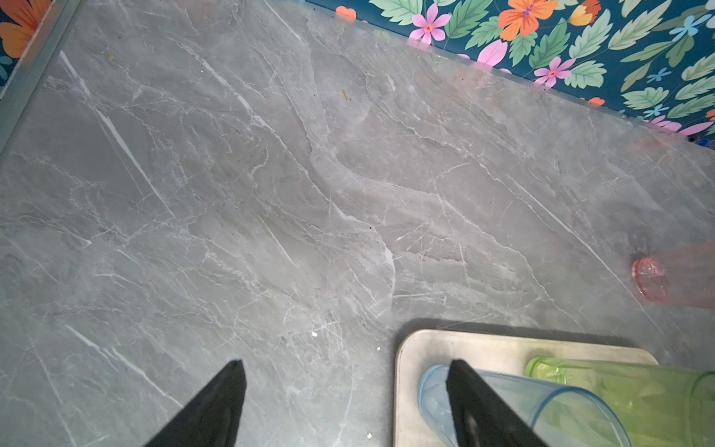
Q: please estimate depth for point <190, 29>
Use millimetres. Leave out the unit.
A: 316
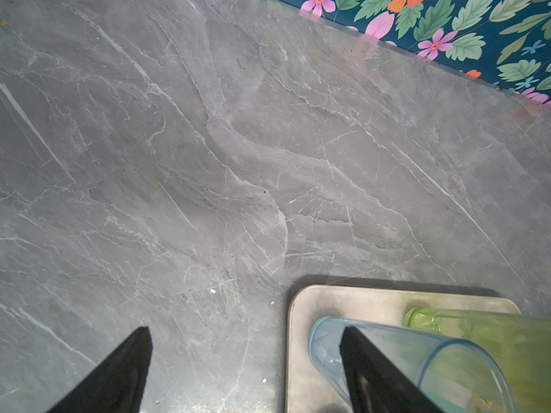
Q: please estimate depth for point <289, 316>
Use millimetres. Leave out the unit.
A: 266
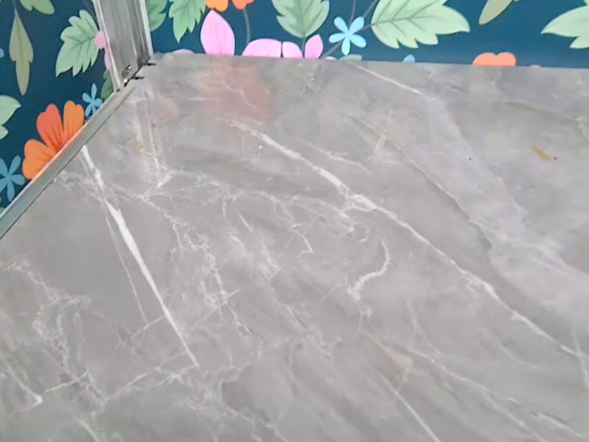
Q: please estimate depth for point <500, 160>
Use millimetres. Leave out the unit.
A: 324
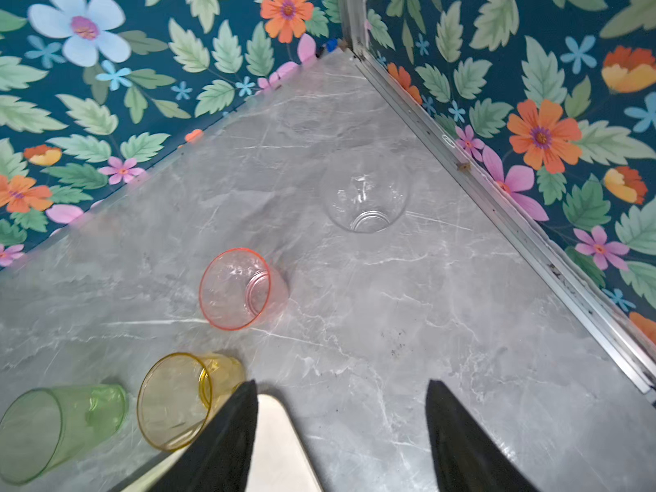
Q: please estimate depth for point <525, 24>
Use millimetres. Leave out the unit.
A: 253
